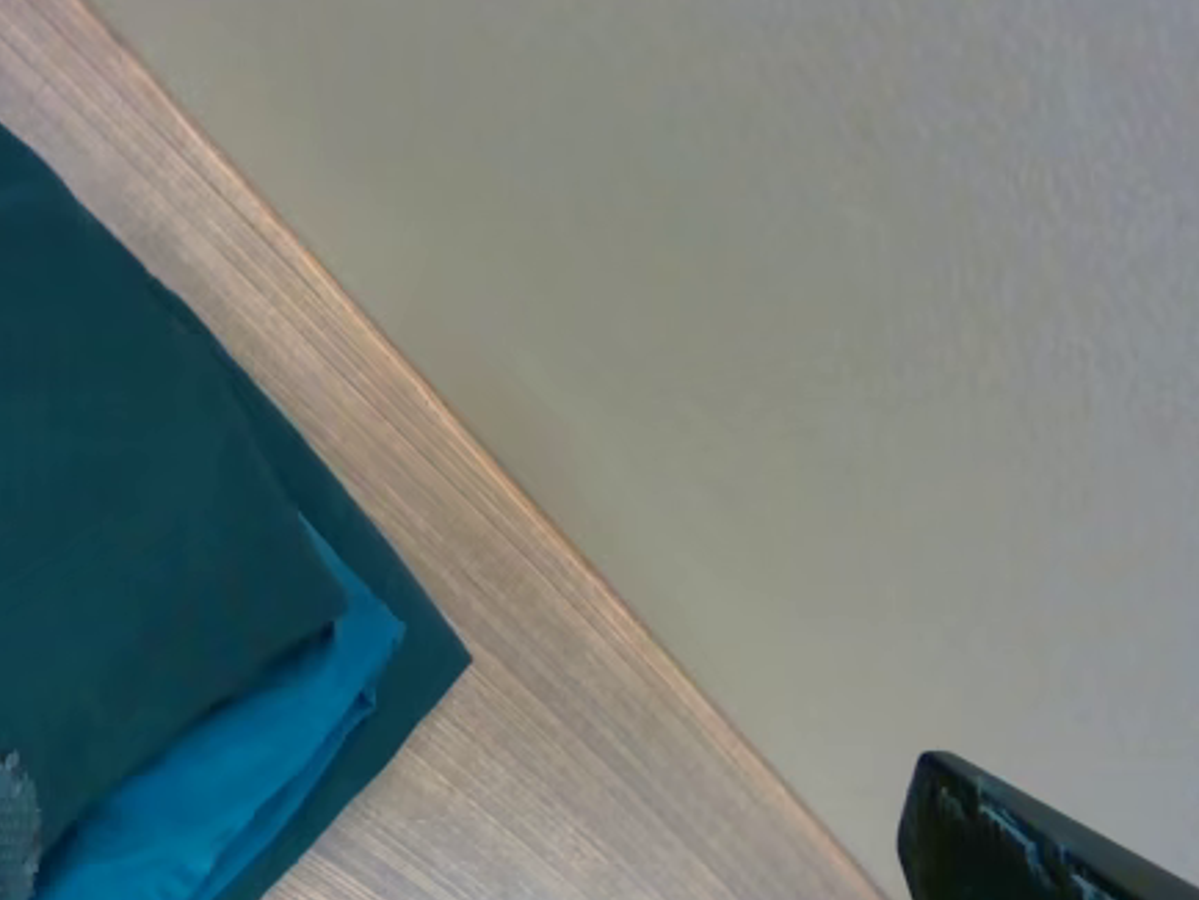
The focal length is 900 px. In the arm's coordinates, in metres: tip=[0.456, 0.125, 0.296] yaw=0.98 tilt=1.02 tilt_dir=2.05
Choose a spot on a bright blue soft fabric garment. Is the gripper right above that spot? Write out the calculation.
Bright blue soft fabric garment: pixel (158, 848)
Where the gripper would land: (49, 815)
Error right in the image ≈ 0.042 m
Error up in the image ≈ -0.008 m
Image right, in the arm's axes = (cos(yaw), sin(yaw)) = (cos(0.98), sin(0.98)) = (0.557, 0.830)
Image up, in the arm's axes = (-sin(yaw), cos(yaw)) = (-0.830, 0.557)
Move = error right × image right + error up × image up = 0.042 × (0.557, 0.830) + (-0.008) × (-0.830, 0.557) = (0.030, 0.030) m
Goal = tip + move = (0.456, 0.125) + (0.030, 0.030) = (0.486, 0.155) m
Distance to move = √(0.030² + 0.030²) = 0.042 m
Lined up (within 0.02 m)? 0.042 ≥ 0.02, so no
